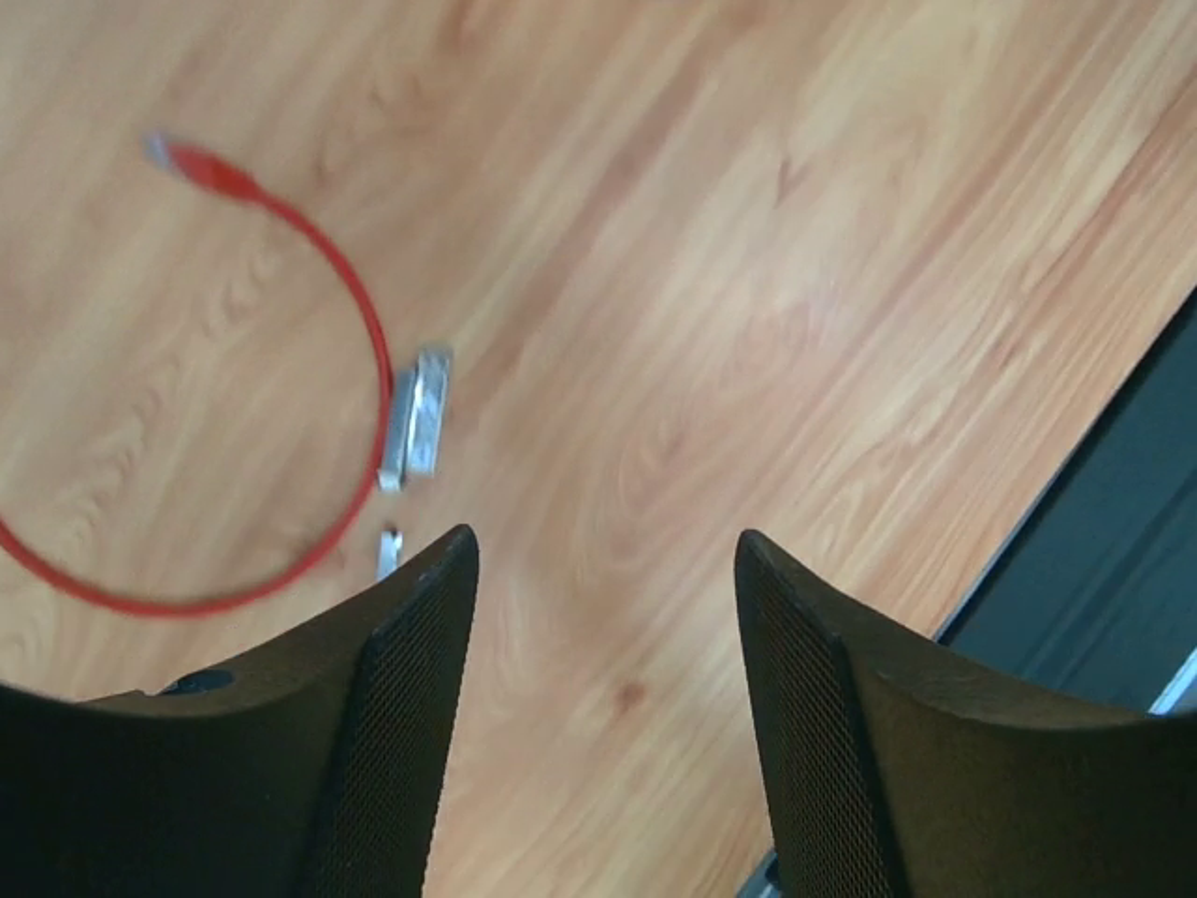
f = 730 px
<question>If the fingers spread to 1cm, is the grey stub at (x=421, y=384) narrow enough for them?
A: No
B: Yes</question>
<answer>A</answer>
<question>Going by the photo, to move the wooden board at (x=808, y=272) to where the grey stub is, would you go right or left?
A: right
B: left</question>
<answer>B</answer>
